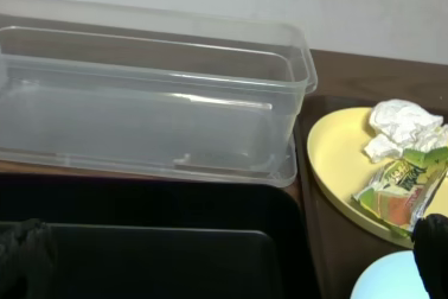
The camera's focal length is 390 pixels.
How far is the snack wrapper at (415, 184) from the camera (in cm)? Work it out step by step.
True span ≈ 4.9 cm
Edges: (387, 164), (432, 197)
Apparent span = √((432 - 387)² + (197 - 164)²) = 56 px
Distance = focal length × true span / apparent span = 390 × 4.9 / 56 = 34.1 cm
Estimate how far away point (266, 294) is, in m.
0.255
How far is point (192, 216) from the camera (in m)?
0.291
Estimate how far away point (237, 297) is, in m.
0.252
